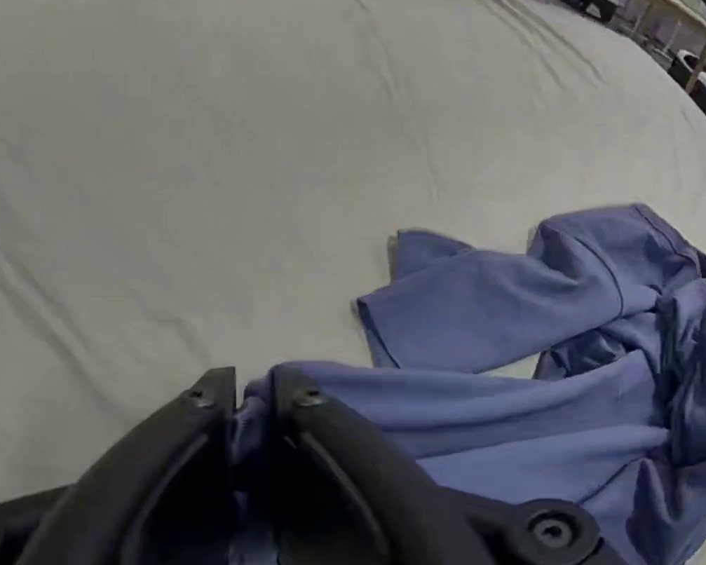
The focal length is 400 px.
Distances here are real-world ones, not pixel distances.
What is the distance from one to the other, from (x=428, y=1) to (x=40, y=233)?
68.7 centimetres

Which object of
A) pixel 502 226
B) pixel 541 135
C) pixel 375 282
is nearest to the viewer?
pixel 375 282

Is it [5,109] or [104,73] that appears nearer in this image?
[5,109]

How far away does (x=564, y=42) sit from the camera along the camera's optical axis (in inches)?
25.26

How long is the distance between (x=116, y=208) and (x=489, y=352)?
263 millimetres

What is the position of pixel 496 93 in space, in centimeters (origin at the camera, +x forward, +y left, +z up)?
(44.0, -18.8, 21.7)

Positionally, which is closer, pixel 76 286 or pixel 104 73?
pixel 76 286

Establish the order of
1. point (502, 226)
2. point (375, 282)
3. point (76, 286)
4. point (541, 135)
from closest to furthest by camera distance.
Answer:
point (76, 286) < point (375, 282) < point (502, 226) < point (541, 135)

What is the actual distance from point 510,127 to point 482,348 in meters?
0.277

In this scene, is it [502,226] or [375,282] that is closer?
[375,282]

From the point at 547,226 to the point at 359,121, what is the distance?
0.627 ft

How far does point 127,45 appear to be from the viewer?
327 millimetres

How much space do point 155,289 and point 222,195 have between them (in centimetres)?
8.6

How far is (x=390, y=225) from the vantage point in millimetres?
293

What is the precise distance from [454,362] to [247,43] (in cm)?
38.1

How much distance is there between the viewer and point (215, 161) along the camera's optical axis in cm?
27.8

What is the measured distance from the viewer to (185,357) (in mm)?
207

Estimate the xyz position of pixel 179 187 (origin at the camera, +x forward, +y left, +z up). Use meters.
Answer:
(0.259, 0.122, 0.066)

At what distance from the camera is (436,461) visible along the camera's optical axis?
17.0 centimetres

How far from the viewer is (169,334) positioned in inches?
8.29

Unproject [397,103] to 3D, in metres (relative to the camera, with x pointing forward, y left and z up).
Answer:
(0.375, -0.051, 0.176)

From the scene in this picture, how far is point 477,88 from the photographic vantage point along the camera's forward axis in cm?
43.4

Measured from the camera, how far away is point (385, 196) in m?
0.305
